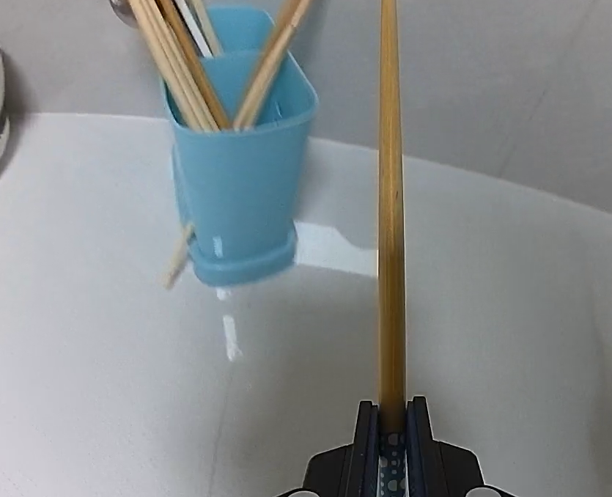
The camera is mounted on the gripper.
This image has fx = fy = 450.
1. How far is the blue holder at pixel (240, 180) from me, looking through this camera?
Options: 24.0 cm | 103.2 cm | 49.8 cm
24.0 cm
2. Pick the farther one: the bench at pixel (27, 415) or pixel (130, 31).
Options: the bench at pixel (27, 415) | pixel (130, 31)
pixel (130, 31)
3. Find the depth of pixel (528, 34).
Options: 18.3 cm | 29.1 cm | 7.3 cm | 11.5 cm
29.1 cm
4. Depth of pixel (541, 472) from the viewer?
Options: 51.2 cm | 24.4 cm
24.4 cm
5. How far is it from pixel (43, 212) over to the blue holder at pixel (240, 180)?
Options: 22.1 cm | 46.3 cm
22.1 cm
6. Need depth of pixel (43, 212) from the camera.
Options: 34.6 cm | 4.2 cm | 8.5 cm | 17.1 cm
34.6 cm
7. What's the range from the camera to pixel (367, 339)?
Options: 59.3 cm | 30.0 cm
30.0 cm
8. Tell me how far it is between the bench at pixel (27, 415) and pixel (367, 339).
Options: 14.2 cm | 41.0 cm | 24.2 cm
24.2 cm
